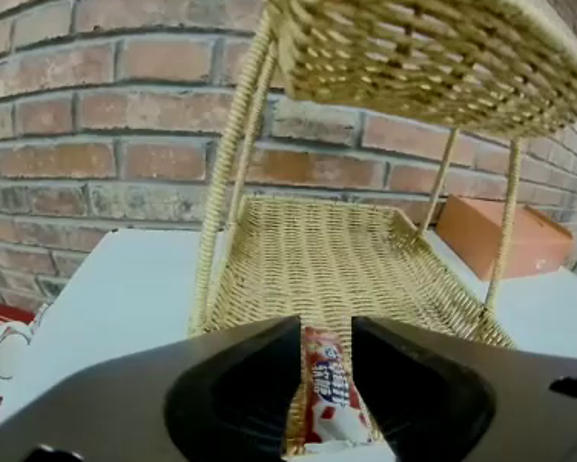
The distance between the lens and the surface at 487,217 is 25.4 centimetres.
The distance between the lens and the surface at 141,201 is 28.9 centimetres.
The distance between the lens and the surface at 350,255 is 26.5 centimetres.
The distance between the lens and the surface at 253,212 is 28.4 centimetres.
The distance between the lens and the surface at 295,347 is 10.1 centimetres.
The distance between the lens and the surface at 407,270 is 24.0 centimetres.
